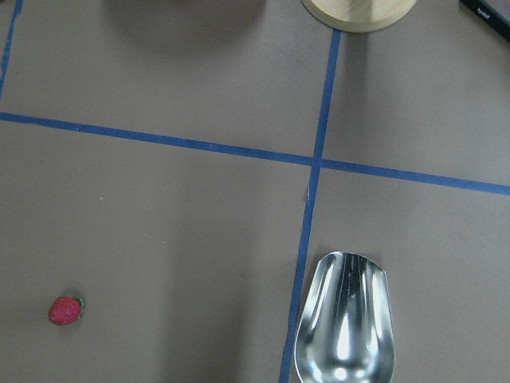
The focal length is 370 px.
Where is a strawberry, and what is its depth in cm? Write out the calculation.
Pixel: (66, 309)
Edges: (65, 296), (65, 324)
Size in pixels = 324 − 296 = 28 px
Physical size ≈ 2.9 cm
Depth = focal length × physical size / size in pixels = 370 × 2.9 / 28 = 38.3 cm
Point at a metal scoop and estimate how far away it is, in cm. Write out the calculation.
Pixel: (344, 339)
Edges: (301, 317), (390, 317)
Size in pixels = 390 − 301 = 89 px
Physical size ≈ 9.2 cm
Depth = focal length × physical size / size in pixels = 370 × 9.2 / 89 = 38.2 cm
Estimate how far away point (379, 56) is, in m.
0.424
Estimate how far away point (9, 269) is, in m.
0.433
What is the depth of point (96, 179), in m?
0.435
